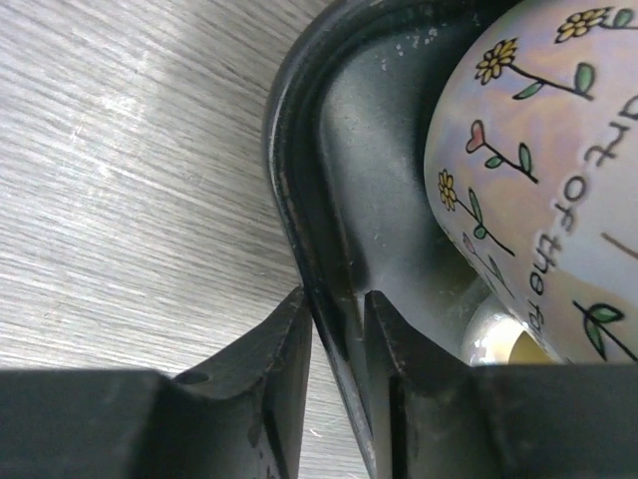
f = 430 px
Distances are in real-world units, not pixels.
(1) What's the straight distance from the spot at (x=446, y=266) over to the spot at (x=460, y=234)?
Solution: Roughly 4.2 cm.
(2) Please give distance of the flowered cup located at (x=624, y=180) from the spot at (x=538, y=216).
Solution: I'd say 1.7 cm.
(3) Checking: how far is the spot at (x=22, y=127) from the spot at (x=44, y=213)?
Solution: About 2.3 cm.
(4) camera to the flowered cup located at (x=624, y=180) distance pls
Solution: Roughly 6.4 cm.
